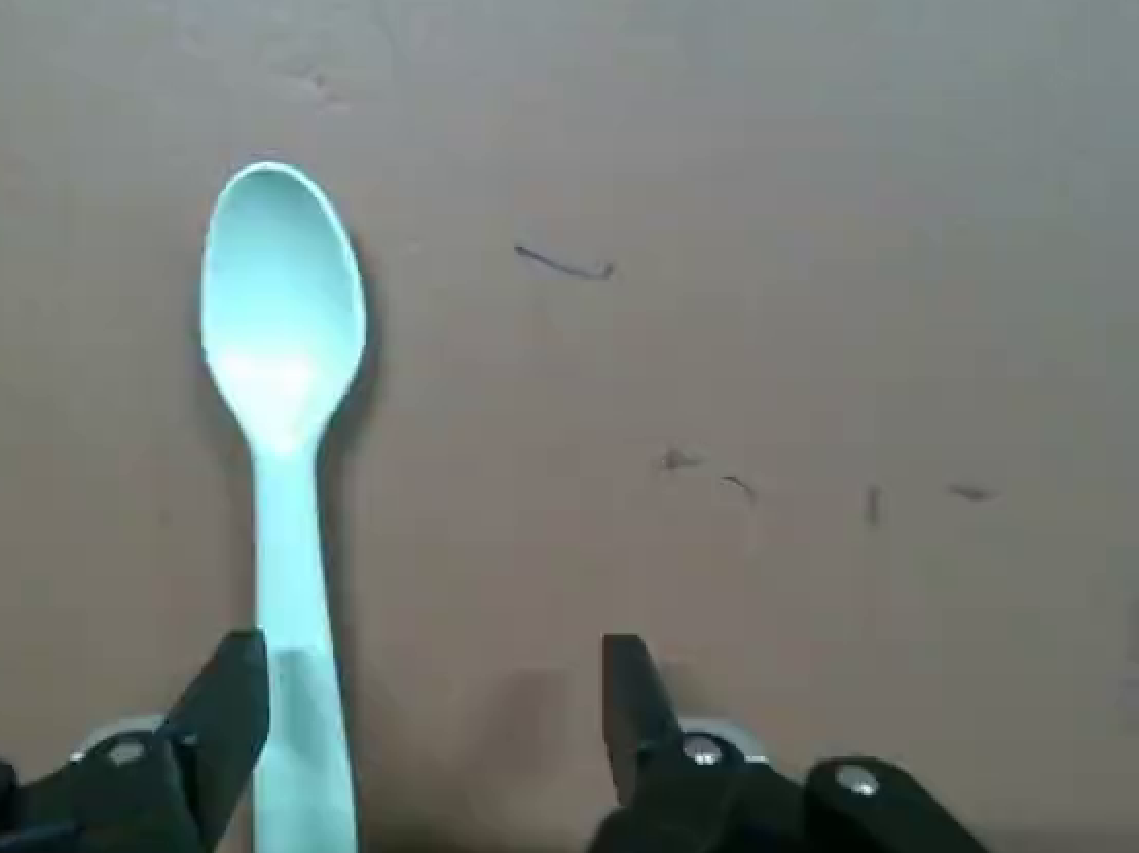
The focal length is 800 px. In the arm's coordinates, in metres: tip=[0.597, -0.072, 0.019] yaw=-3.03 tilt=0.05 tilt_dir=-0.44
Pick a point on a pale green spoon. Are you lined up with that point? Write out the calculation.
Pale green spoon: at (284, 381)
Spot straight below the gripper: (444, 640)
Error right in the picture ≈ -0.029 m
Error up in the picture ≈ 0.055 m
Picture right, in the arm's axes = (cos(yaw), sin(yaw)) = (cos(-3.03), sin(-3.03)) = (-0.994, -0.111)
Picture up, in the arm's axes = (-sin(yaw), cos(yaw)) = (0.111, -0.994)
Move = error right × picture right + error up × picture up = -0.029 × (-0.994, -0.111) + 0.055 × (0.111, -0.994) = (0.035, -0.051) m
Goal = tip + move = (0.597, -0.072) + (0.035, -0.051) = (0.632, -0.123) m
Distance to move = √(0.035² + (-0.051)²) = 0.062 m
Lined up (within 0.02 m)? 0.062 ≥ 0.02, so no
